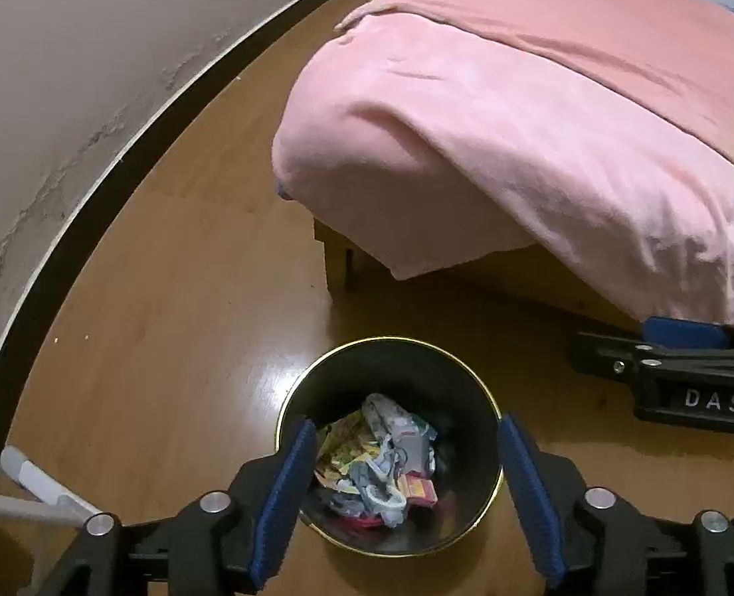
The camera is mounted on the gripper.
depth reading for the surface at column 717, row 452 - 0.621 m.
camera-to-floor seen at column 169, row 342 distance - 0.696 m.
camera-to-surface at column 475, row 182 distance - 0.346 m.
